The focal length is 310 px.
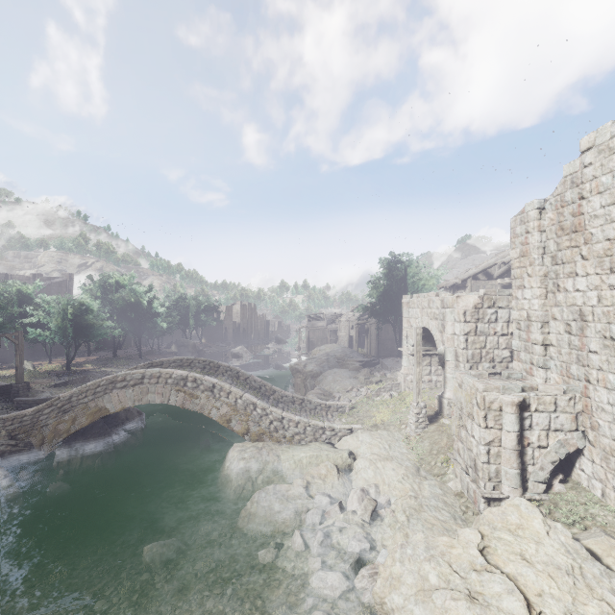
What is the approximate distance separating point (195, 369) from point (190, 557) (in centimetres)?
1062

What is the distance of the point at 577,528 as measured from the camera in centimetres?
743

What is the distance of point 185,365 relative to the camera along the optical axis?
18.9 metres

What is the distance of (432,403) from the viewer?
672 inches

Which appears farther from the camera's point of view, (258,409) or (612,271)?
(258,409)

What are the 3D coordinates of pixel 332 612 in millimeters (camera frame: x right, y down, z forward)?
(559, 6957, 7012)

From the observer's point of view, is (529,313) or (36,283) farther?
(36,283)

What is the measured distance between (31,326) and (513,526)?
1788 inches

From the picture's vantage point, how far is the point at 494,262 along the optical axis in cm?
2603

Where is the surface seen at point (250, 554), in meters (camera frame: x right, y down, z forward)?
(-1.74, 7.54, 9.37)

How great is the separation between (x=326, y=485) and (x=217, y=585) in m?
4.56

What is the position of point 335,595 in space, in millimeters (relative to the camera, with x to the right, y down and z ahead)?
(691, 7012, 7492)

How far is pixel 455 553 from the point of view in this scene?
5.96 meters

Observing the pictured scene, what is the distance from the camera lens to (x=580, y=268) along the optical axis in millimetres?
8516

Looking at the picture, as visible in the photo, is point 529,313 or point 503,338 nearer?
point 529,313

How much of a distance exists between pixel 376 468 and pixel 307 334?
210ft

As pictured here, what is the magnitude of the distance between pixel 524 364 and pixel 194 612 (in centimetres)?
1199

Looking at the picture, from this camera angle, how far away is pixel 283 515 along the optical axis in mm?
10430

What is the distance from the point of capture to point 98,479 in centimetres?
1460

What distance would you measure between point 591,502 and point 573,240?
6.96 metres

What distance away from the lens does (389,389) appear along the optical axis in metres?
20.5

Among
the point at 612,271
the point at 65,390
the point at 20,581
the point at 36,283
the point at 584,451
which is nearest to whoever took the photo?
the point at 612,271

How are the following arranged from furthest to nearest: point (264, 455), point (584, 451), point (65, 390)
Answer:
point (65, 390), point (264, 455), point (584, 451)
